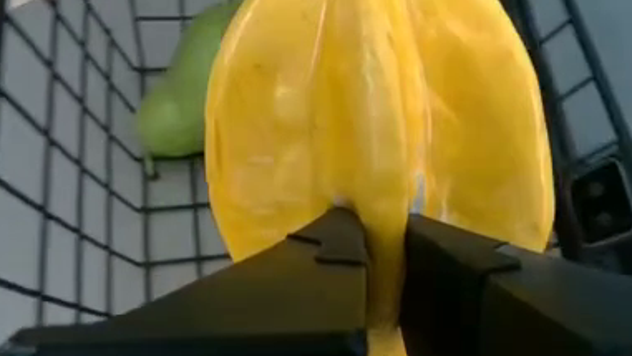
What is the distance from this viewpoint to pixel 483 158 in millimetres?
108

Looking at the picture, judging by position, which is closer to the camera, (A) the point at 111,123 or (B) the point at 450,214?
(B) the point at 450,214

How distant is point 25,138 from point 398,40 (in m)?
0.254

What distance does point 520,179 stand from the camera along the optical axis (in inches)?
4.27

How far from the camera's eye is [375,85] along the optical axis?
3.75 inches

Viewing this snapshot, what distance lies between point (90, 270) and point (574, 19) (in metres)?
0.253

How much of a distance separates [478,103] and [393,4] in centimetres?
2.6

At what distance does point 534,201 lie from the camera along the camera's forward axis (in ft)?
0.360

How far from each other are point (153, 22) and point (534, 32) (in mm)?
256

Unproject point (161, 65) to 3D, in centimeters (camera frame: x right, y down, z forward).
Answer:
(-9.1, -6.7, 31.8)

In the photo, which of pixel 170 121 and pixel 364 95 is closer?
pixel 364 95

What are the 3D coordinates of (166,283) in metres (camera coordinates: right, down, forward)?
(-0.074, 0.053, 0.273)

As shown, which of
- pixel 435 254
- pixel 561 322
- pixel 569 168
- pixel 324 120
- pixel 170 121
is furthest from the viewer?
pixel 569 168

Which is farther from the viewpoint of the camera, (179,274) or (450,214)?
(179,274)

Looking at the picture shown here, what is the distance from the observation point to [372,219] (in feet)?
0.316

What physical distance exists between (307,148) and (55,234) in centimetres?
21.2

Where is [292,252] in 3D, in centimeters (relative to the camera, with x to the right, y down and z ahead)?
(-0.3, 1.0, 7.1)

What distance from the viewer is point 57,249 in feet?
0.887

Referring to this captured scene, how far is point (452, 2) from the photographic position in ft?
0.338

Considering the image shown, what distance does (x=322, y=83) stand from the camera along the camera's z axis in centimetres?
10.3

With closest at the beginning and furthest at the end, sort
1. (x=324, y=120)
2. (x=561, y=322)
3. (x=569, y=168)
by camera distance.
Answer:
(x=561, y=322) → (x=324, y=120) → (x=569, y=168)

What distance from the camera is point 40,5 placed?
0.320 m

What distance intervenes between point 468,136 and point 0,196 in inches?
9.99
